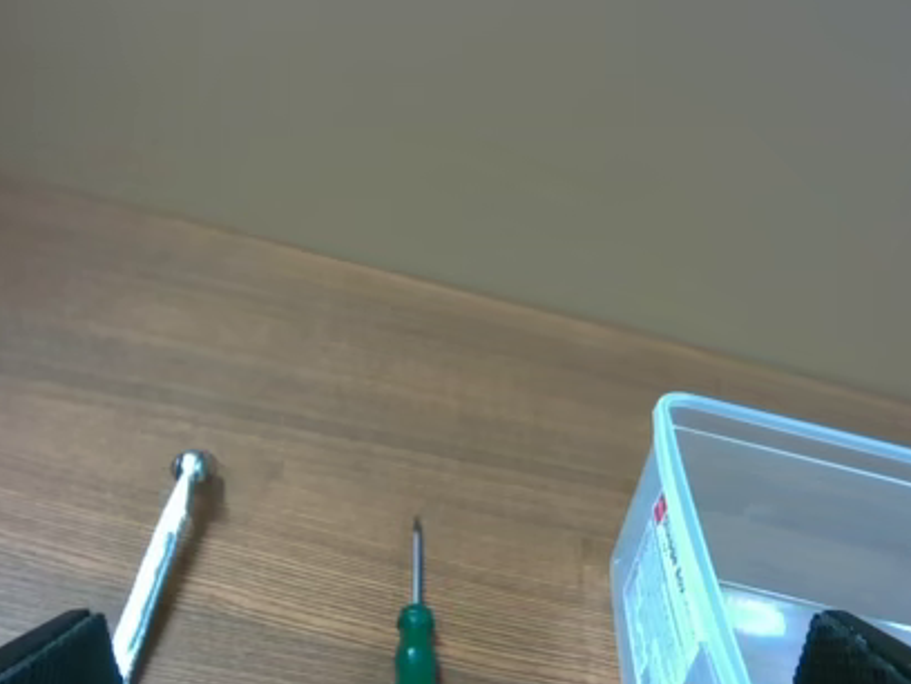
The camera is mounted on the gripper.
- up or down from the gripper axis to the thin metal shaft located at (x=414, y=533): down
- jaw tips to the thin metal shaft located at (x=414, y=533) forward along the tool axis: 21.8cm
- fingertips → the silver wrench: 26.9cm
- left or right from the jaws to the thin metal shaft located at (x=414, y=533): left
